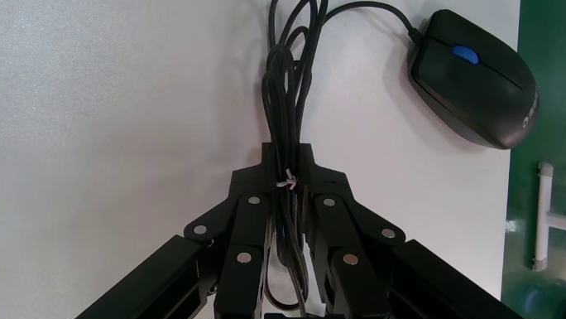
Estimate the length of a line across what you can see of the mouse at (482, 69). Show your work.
Real size ≈ 6.1 cm
Opposite edges: (447, 123), (502, 40)
Size in pixels = √((502 − 447)² + (123 − 40)²) = 100 px
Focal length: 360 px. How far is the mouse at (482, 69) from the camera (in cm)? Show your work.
Depth = focal length × real size ÷ size in pixels = 360 × 6.1 ÷ 100 = 22.0 cm
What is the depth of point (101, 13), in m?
0.150
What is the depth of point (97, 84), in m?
0.154
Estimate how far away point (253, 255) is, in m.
0.088
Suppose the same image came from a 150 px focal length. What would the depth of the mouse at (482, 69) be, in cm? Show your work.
Depth = focal length × real size ÷ size in pixels = 150 × 6.1 ÷ 100 = 9.2 cm
